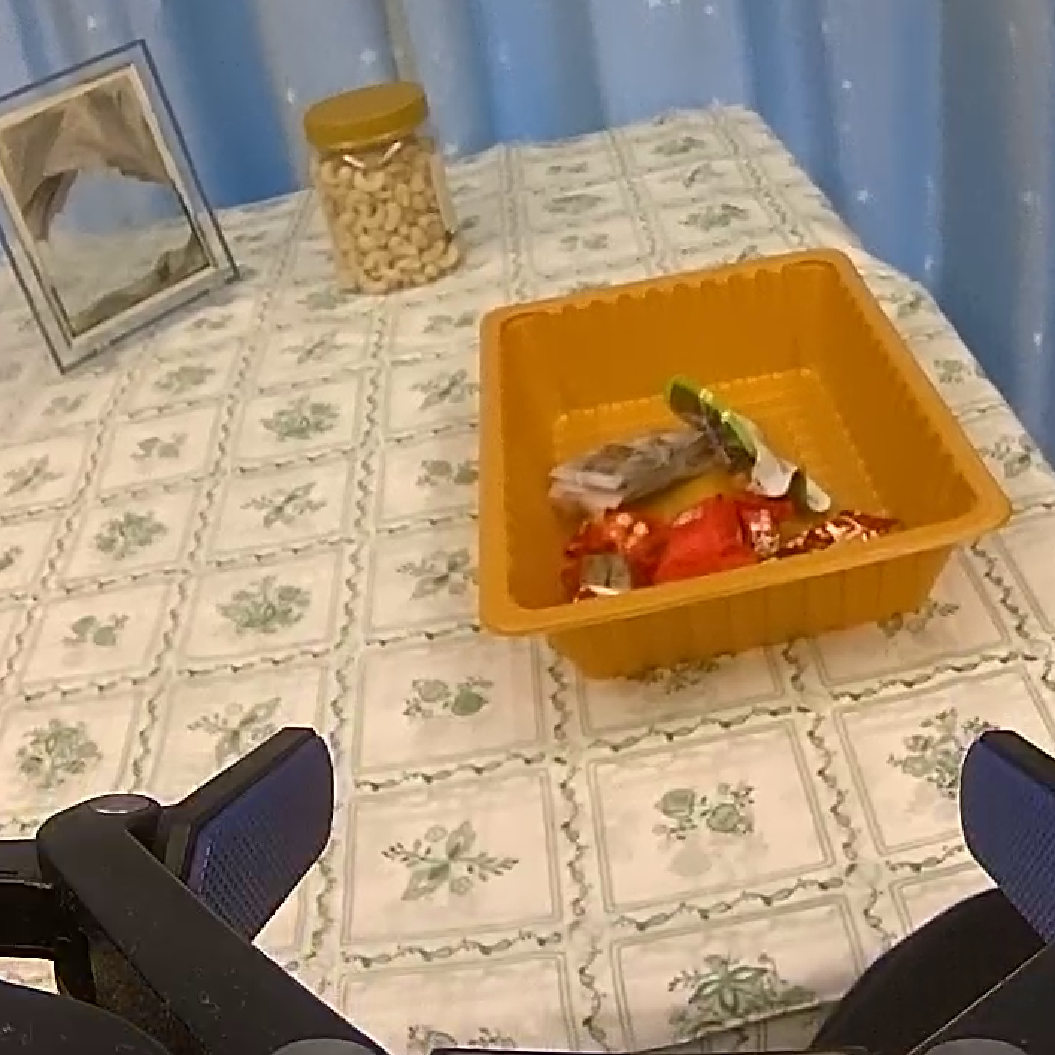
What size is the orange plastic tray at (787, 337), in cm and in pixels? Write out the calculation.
True size ≈ 21.5 cm
Opposite edges: (481, 508), (953, 416)
Size in the image = sqrt((953 - 481)^2 + (508 - 416)^2) = 481 px
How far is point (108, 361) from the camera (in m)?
0.801
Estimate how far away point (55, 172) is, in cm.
75.5
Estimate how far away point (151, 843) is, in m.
0.089
